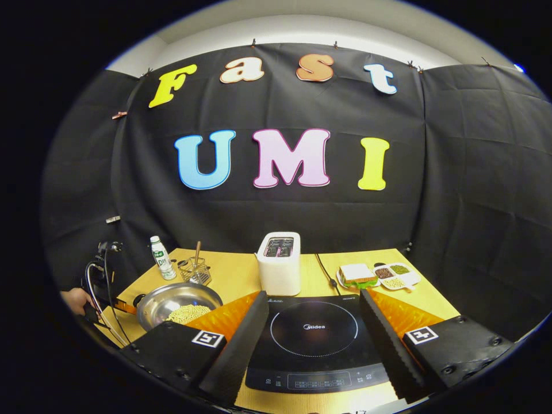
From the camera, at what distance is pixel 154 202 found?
89.2 cm

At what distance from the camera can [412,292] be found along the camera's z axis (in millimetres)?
420

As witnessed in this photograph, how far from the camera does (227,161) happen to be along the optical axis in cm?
87.1

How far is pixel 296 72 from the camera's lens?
76.7cm

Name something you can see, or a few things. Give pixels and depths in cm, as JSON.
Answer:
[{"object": "sandwich", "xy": [357, 275], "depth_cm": 54.5}, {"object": "pot", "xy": [178, 302], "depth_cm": 45.8}, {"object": "toaster", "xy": [279, 263], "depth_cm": 50.7}, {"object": "cooktop", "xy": [313, 339], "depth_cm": 29.8}]

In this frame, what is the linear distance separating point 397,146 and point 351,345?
105.9 cm

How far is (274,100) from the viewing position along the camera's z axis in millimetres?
806

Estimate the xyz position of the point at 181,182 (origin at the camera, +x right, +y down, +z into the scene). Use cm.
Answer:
(-51.2, -14.6, 89.0)

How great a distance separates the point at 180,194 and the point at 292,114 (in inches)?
29.08

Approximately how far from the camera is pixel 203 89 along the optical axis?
0.777 metres

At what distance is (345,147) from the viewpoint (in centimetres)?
85.2

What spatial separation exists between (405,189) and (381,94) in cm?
67.6

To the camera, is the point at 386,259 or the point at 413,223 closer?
the point at 386,259

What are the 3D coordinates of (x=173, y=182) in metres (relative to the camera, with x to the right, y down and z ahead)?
(-0.564, -0.148, 0.885)

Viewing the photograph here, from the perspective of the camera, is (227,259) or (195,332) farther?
(227,259)

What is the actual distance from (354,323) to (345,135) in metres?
0.913

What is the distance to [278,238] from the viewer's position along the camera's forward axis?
0.670 metres
